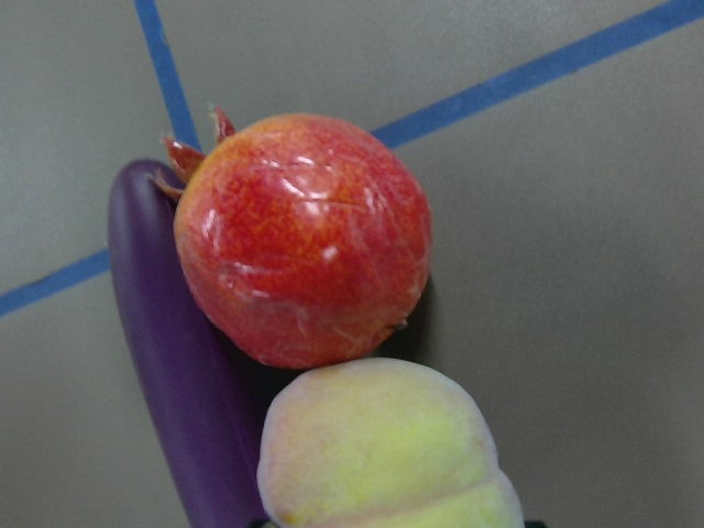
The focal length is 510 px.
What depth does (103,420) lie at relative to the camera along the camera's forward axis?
22.7 cm

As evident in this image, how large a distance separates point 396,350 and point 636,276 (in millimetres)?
87

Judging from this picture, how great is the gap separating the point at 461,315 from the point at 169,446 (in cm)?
11.2

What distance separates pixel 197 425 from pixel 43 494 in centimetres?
12.5

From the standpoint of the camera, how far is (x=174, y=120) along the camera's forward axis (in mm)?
226

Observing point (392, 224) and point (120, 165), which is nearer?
point (392, 224)

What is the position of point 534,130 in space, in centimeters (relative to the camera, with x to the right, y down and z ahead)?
(6.6, -4.8, 18.4)

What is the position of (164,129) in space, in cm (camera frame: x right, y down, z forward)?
(-8.4, -5.9, 22.7)

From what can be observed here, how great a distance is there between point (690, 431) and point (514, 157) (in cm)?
10.9

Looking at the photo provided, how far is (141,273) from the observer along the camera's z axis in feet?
0.568

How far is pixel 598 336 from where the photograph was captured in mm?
174

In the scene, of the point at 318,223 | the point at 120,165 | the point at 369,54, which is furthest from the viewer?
the point at 120,165

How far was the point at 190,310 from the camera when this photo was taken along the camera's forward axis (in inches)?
6.76

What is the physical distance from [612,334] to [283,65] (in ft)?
0.538

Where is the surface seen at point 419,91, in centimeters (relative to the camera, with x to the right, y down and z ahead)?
(2.6, -6.6, 19.6)

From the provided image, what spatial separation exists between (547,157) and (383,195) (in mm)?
79

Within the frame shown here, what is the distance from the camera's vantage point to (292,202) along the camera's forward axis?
0.433ft

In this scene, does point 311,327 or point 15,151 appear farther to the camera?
point 15,151

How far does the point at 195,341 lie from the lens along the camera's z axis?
0.171m

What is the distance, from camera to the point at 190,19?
22.6cm

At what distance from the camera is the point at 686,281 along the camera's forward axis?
16.8 cm

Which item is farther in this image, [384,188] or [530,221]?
[530,221]

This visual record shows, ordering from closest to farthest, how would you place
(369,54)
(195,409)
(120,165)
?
(195,409) → (369,54) → (120,165)
